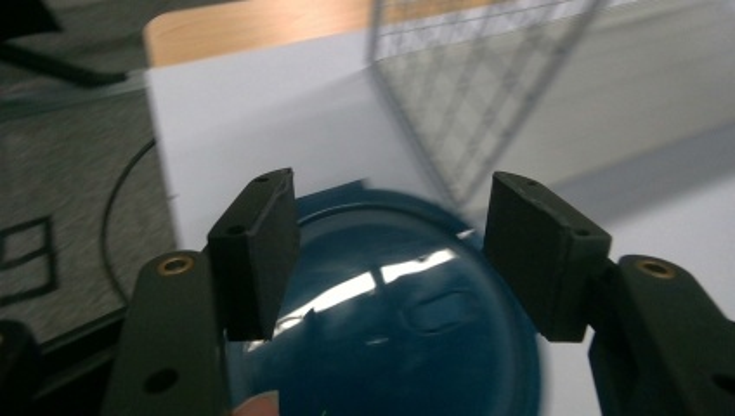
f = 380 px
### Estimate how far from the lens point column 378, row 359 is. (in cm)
Estimated at 21.5 centimetres.

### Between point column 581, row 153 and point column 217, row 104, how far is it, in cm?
Looks like 28.3 centimetres.

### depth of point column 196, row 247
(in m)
It's 0.241 metres away.

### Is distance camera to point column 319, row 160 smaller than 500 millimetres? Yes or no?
Yes.

